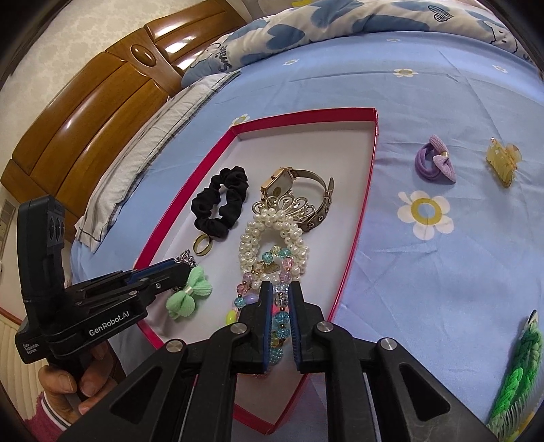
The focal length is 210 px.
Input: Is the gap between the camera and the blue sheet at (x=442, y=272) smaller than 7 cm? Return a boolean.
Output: False
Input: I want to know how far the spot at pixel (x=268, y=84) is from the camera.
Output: It's roughly 39.9 cm from the lens.
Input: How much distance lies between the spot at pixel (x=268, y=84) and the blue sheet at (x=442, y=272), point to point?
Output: The distance is about 49.3 cm.
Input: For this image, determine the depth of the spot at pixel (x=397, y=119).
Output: Approximately 18.8 cm.
